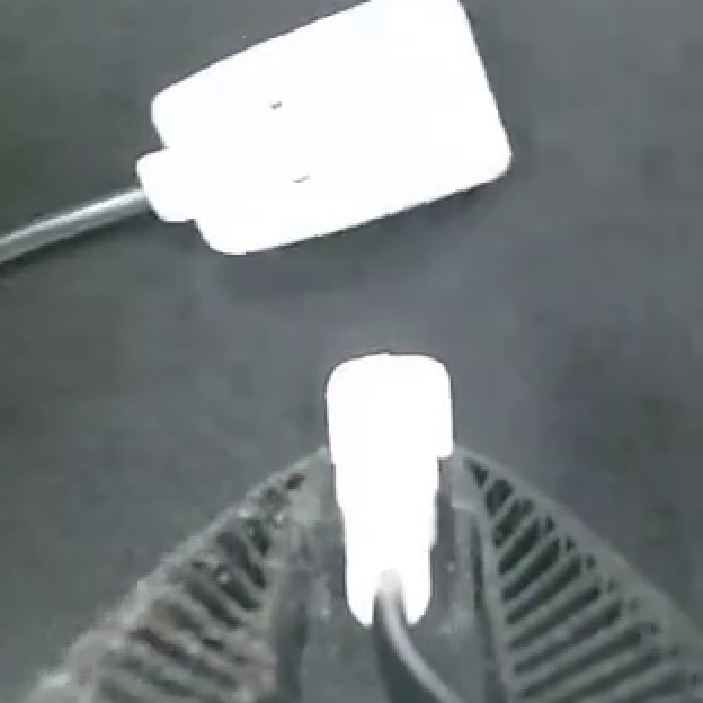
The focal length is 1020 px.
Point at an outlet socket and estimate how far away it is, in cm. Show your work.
Pixel: (332, 120)
Endpoints: (144, 192), (486, 70)
Apparent size = sqrt((486 - 144)^2 + (192 - 70)^2) = 363 px
Real size ≈ 6.1 cm
Depth = focal length * real size / apparent size = 1020 * 6.1 / 363 = 17.1 cm
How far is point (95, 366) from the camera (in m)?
0.186
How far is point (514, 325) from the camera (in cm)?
18.9
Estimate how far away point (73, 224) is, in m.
0.181
